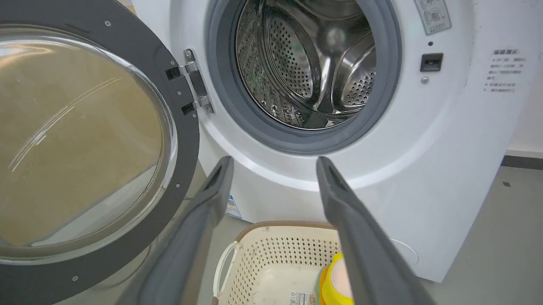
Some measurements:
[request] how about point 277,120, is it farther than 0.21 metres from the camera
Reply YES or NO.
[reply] YES
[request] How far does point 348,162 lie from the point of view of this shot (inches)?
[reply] 15.1 inches
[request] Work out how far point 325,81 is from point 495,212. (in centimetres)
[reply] 62.6 centimetres
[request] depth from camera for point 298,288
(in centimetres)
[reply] 49.7 centimetres
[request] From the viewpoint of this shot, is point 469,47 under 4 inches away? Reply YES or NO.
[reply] NO
